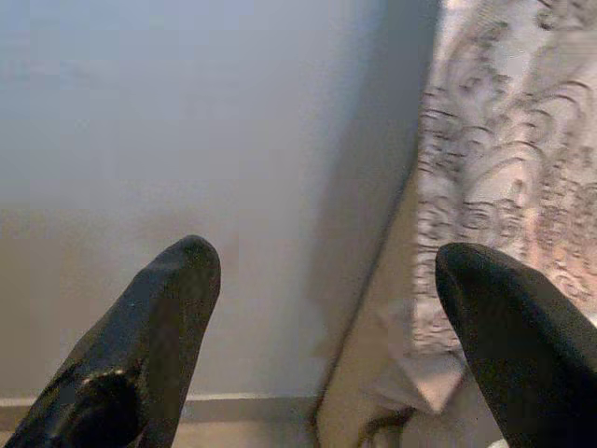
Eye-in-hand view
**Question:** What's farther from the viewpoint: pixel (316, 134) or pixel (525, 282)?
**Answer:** pixel (316, 134)

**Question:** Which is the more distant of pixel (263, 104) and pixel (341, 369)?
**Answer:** pixel (341, 369)

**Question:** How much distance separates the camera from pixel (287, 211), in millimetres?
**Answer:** 486mm

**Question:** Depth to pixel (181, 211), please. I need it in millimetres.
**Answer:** 468mm

